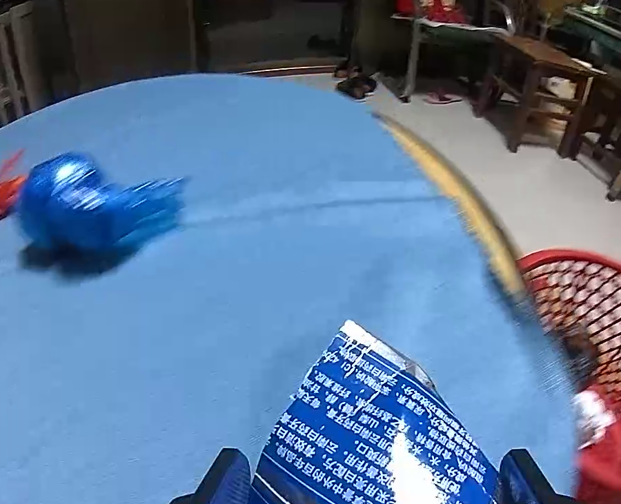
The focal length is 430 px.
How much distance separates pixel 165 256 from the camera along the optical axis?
10.18 inches

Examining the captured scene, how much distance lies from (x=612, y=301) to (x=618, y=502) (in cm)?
21.2

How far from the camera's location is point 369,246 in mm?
258

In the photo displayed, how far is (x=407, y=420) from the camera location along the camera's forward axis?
0.335ft

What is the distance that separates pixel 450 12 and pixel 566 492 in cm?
246.0

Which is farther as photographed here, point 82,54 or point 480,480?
point 82,54

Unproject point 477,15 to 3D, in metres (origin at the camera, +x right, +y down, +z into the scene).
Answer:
(0.918, -1.503, 2.154)

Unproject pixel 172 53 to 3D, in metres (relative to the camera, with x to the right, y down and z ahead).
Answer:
(-0.753, -1.088, 2.014)

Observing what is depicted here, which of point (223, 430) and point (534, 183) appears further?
point (534, 183)

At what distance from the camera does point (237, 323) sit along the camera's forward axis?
0.215 metres

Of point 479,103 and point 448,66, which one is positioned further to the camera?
point 448,66

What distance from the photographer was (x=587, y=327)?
0.345 m

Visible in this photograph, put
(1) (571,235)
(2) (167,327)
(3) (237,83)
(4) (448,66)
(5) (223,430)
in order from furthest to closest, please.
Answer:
(4) (448,66), (1) (571,235), (3) (237,83), (2) (167,327), (5) (223,430)

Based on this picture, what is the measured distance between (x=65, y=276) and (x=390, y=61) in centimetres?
252.0

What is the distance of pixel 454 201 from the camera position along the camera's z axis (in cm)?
29.8

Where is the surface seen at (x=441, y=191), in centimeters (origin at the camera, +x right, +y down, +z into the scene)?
(9.6, -4.8, 30.8)

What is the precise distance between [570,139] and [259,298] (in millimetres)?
1969

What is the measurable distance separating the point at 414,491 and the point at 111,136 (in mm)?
454

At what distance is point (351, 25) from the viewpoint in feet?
7.661

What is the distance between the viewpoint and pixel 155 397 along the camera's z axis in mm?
183

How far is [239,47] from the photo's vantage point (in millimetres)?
2437

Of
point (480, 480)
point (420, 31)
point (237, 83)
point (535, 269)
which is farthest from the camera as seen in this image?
point (420, 31)

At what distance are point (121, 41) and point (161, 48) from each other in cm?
31.2
